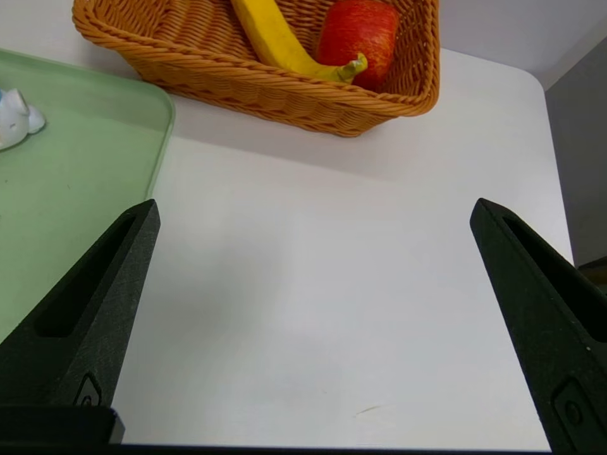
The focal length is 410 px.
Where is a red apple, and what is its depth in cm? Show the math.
Location: (360, 27)
Edge pixels: (323, 29), (393, 51)
Span in pixels = sqrt((393 - 323)**2 + (51 - 29)**2) = 73 px
Actual span ~ 6.4 cm
Distance = focal length * actual span / span in pixels = 410 * 6.4 / 73 = 35.9 cm
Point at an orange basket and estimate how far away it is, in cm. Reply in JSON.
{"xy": [200, 67], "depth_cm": 30.2}
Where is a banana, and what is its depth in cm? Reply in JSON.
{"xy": [282, 52], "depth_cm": 37.6}
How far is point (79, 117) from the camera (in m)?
0.360
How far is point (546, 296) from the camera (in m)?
0.082
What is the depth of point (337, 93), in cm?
31.0
